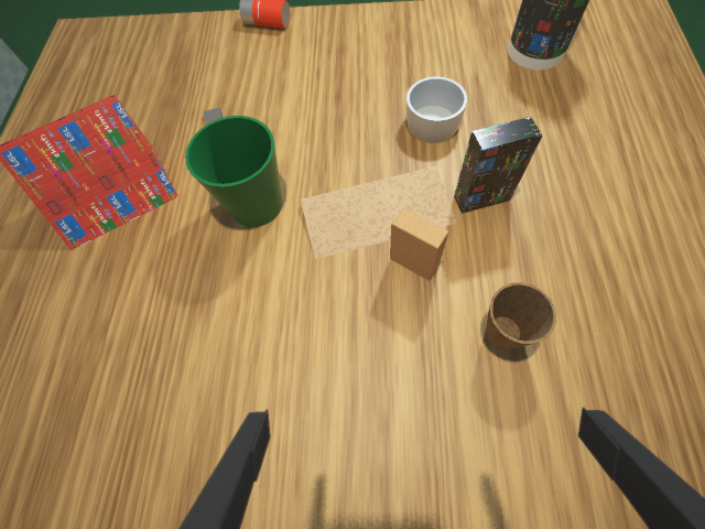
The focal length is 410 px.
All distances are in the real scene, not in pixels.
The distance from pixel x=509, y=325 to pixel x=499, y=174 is 5.5 in.
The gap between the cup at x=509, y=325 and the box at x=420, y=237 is 2.2 in.
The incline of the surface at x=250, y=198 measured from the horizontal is 82 deg.
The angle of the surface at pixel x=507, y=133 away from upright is 90 deg.
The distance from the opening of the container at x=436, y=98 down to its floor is 1.4 in.
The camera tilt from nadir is 26 deg.
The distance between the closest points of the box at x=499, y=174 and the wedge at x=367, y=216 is 0.3 in.
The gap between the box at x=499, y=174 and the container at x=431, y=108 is 2.8 in.
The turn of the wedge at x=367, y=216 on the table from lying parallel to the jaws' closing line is 14 deg.
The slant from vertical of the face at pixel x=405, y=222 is 90 deg.
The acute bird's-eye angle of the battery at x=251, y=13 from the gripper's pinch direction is 14 deg.
